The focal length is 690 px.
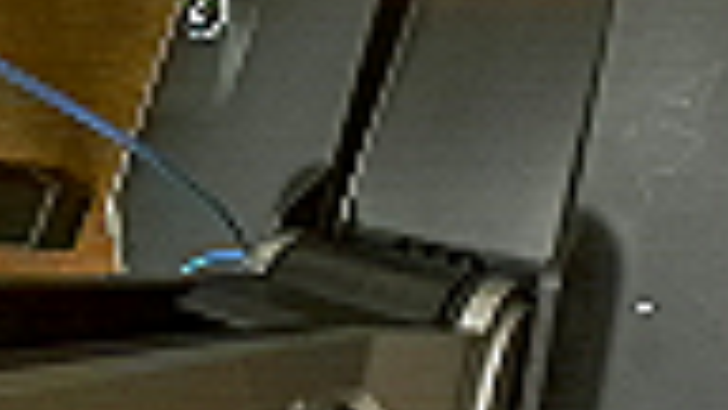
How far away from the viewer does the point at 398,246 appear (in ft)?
1.73

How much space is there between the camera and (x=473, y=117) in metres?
0.53

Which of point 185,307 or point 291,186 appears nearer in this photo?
point 185,307

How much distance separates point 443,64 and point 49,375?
43.5 cm

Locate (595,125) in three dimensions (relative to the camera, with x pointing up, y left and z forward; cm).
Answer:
(5.3, -15.2, 44.0)

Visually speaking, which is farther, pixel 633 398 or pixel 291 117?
pixel 291 117

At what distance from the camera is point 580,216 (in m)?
0.43

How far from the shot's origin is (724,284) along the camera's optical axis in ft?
1.29

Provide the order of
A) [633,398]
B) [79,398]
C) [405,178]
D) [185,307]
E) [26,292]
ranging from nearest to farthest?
[79,398] → [26,292] → [185,307] → [633,398] → [405,178]

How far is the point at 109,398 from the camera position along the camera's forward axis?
0.19m

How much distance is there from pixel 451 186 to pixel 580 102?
0.11 metres

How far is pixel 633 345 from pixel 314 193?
257 mm

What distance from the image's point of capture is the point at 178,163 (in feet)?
2.05

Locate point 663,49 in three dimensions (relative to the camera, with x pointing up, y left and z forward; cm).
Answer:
(10.2, -19.6, 43.0)

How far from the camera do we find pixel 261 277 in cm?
41.2

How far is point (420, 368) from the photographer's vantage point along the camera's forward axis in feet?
1.09

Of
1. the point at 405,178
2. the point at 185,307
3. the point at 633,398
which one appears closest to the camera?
the point at 185,307

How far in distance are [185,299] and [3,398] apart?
169 mm

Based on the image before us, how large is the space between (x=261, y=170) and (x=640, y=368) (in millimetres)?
325

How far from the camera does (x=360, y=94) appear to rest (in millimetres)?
552

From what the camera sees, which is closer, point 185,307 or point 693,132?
point 185,307

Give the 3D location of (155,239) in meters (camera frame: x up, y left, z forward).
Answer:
(-0.029, 0.183, 0.625)

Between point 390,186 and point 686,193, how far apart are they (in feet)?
0.73
